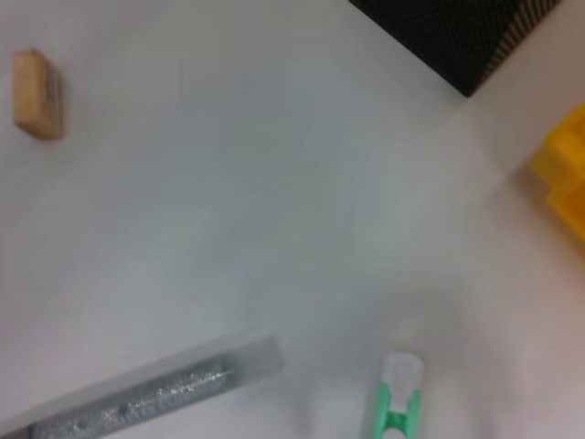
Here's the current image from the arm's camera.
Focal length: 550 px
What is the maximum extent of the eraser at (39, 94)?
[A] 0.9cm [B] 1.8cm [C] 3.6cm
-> C
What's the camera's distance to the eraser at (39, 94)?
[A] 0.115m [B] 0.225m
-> B
